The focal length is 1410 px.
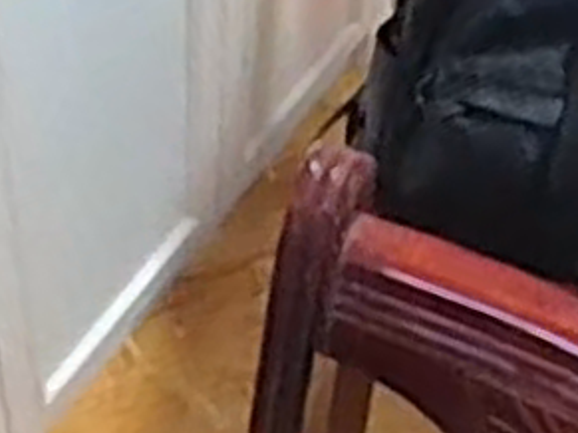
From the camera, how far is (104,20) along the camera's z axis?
1183mm

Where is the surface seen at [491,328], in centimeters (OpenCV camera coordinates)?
(8.4, 4.7, 59.7)

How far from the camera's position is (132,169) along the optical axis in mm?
1358

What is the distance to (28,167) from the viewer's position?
1180 mm

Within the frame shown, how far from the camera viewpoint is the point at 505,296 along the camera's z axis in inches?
23.19

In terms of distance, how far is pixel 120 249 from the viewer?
140.7 centimetres

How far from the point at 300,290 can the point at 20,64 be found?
0.56m

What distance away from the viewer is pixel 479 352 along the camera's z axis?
0.60 meters

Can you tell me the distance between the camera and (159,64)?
131.4 cm

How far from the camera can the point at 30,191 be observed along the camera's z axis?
3.936ft

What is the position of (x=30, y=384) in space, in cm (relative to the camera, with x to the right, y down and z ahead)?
(-24.6, 16.0, 134.7)

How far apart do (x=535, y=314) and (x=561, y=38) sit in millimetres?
571

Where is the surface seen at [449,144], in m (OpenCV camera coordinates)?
(0.131, -0.059, 1.156)

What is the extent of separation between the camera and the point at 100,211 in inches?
52.49
